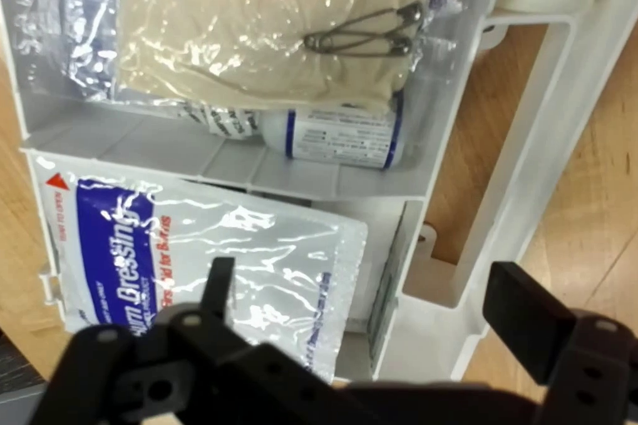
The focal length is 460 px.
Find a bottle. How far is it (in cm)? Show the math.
Location: (345, 135)
Endpoints: (267, 147), (408, 128)
Apparent size = sqrt((408 - 267)^2 + (147 - 128)^2) = 142 px
Actual size ≈ 5.3 cm
Depth = focal length * actual size / apparent size = 460 * 5.3 / 142 = 17.2 cm
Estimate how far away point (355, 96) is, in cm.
15.7
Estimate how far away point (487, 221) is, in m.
0.211
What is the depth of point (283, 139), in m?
0.173
